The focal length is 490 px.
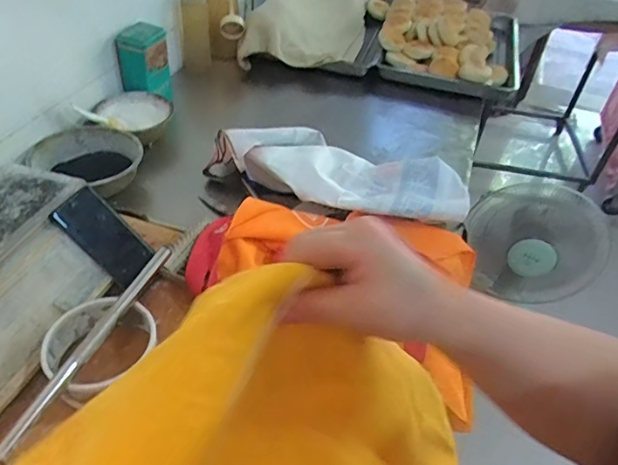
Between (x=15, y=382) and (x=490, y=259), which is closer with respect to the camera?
(x=15, y=382)

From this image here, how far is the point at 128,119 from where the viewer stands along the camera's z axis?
1.047 meters

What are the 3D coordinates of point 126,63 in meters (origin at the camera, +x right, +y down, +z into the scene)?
(-0.376, -0.347, 1.016)

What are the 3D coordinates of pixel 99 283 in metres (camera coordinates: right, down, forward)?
(-0.295, 0.072, 0.695)

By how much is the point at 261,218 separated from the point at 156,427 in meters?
0.528

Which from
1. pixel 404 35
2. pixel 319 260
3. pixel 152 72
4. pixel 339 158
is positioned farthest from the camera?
pixel 404 35

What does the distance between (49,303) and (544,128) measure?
1812 mm

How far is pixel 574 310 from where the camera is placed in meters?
1.785

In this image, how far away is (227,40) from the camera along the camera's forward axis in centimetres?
119.2

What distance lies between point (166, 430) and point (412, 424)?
29.2 centimetres

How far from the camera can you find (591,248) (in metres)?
1.395

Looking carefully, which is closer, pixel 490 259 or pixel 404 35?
pixel 404 35

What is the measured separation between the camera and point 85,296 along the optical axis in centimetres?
67.7

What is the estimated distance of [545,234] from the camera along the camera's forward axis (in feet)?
4.478

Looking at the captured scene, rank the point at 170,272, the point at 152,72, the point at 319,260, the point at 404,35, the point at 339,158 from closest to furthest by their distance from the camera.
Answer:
the point at 319,260 < the point at 170,272 < the point at 339,158 < the point at 152,72 < the point at 404,35

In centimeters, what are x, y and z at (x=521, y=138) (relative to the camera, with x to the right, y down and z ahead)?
(83.6, -36.9, 194.6)

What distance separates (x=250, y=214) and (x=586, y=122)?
167.4cm

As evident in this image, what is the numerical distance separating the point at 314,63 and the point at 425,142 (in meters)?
0.328

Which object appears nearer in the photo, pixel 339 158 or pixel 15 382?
pixel 15 382

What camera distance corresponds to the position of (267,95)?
4.066 ft

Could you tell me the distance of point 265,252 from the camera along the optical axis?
81.3 centimetres

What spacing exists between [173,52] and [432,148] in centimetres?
68.9

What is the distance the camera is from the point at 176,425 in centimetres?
28.0
